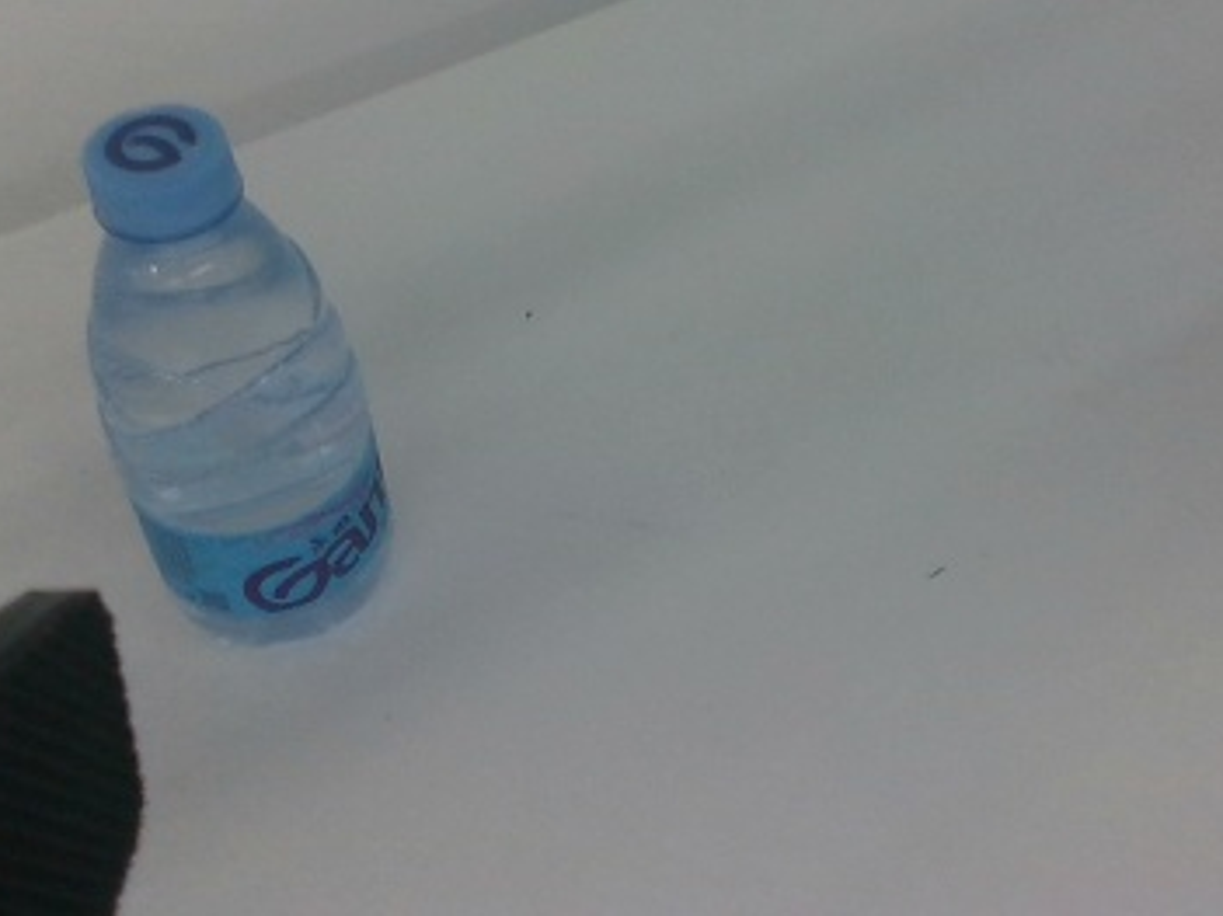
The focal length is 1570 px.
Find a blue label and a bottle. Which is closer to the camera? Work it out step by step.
Blue label: at (249, 572), depth: about 42.6 cm
Bottle: at (235, 409), depth: about 38.7 cm
Compare the depths: 38.7 < 42.6
Closer: bottle
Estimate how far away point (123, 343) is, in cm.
37.1
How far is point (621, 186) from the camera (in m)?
0.592
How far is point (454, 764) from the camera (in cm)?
43.6
